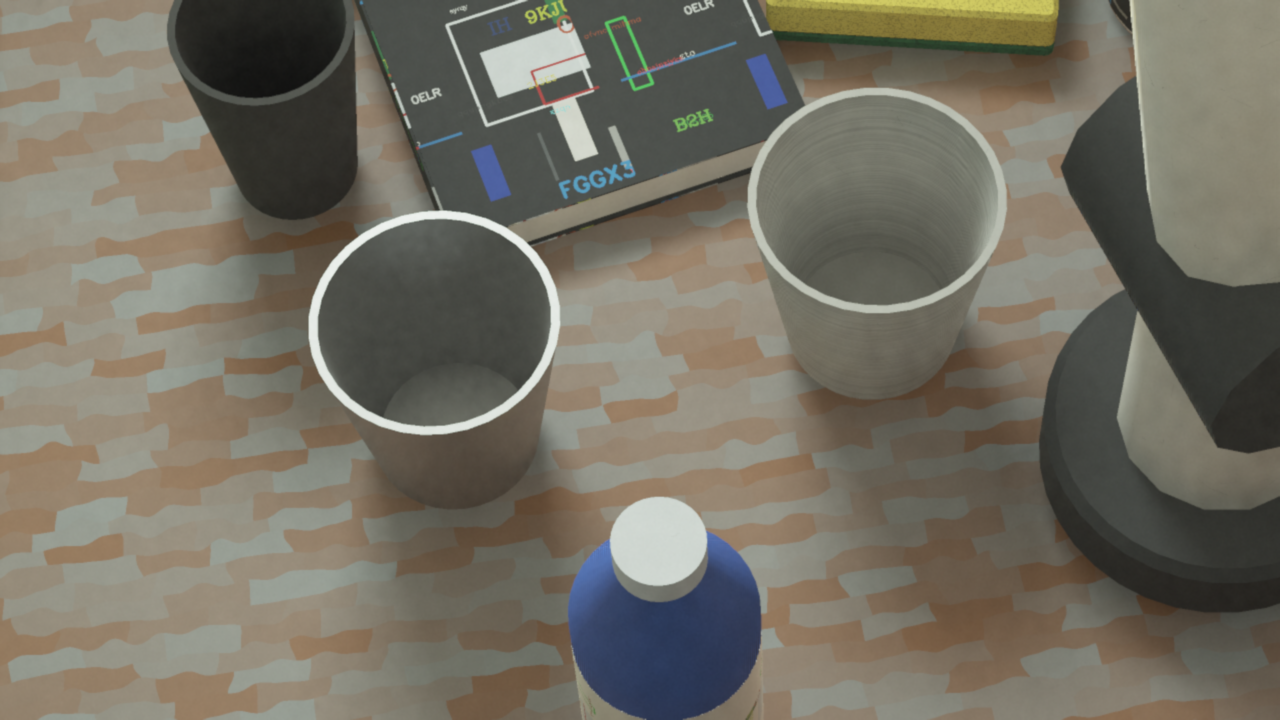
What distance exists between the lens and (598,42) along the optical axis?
133.8 cm

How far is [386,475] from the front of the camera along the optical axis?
1273 millimetres

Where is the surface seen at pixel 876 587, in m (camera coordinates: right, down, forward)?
(0.086, 0.083, 1.253)

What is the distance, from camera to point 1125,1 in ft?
4.390

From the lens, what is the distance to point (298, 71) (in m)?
1.325

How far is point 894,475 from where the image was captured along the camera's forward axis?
1273mm

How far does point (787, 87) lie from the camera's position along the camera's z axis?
4.348 feet

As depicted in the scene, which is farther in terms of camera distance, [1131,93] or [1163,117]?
[1131,93]

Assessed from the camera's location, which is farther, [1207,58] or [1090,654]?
[1090,654]

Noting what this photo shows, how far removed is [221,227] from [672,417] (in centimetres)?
19.4

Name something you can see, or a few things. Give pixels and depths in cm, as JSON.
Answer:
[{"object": "bottle", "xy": [666, 622], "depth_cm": 108.1}]

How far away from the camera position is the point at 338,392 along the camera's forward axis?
1.195m

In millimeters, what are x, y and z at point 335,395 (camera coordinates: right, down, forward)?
(-106, 12, 1194)

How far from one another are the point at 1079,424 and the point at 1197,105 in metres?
0.286

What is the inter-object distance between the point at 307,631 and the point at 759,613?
0.704 feet

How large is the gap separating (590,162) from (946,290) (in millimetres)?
178

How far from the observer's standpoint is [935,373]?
1290 millimetres

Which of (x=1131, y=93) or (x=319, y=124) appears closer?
(x=1131, y=93)
